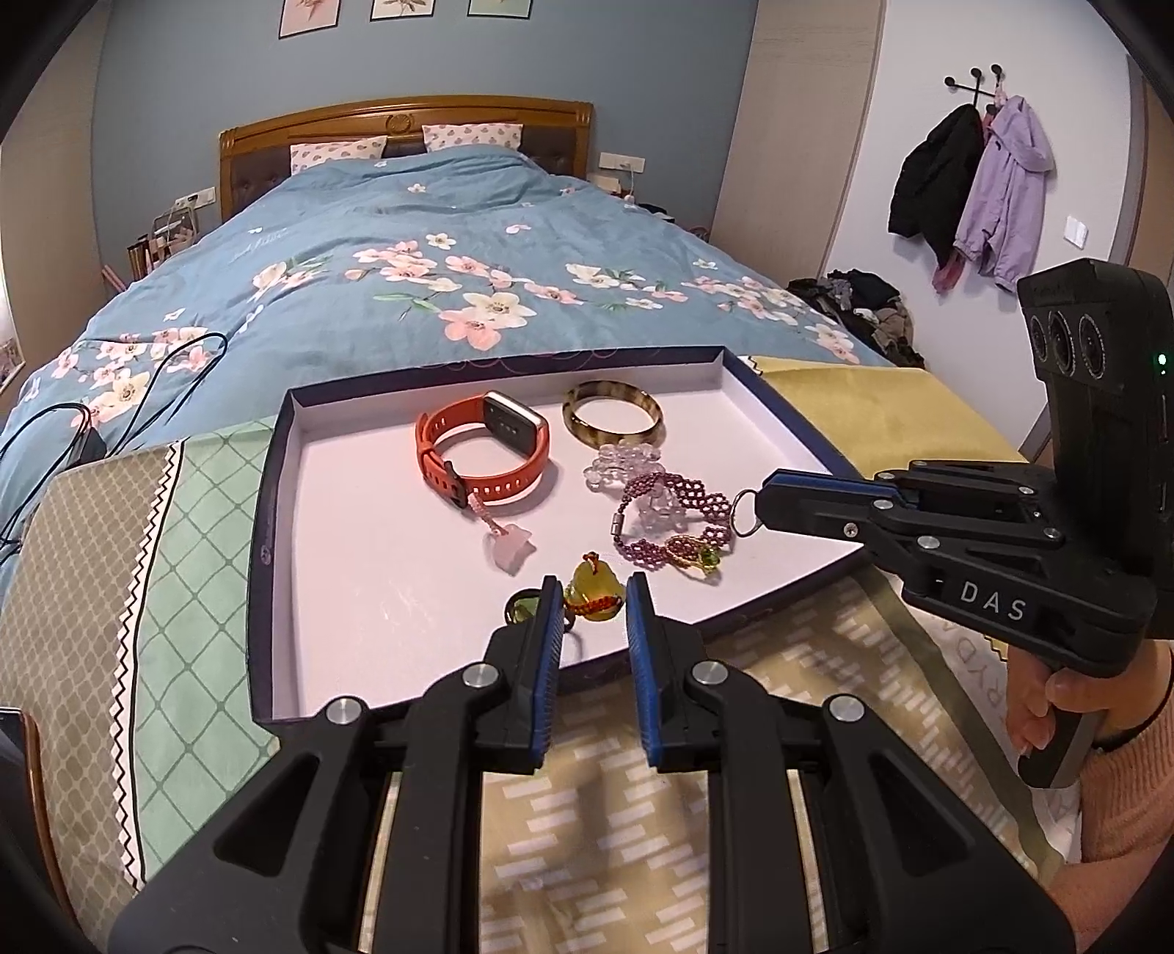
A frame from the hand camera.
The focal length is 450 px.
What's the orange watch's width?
6.6 cm

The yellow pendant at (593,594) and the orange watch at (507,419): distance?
13.4 cm

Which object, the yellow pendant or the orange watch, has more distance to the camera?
The orange watch

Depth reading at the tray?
16.9 cm

